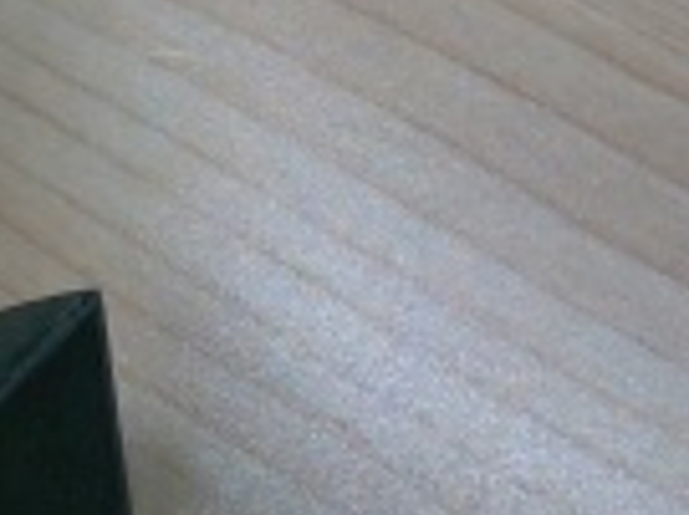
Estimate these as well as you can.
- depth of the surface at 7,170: 12.5 cm
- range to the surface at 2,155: 12.6 cm
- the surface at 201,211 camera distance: 11.8 cm
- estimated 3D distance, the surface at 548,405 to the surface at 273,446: 2.6 cm
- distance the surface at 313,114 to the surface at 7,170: 3.3 cm
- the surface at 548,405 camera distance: 10.2 cm
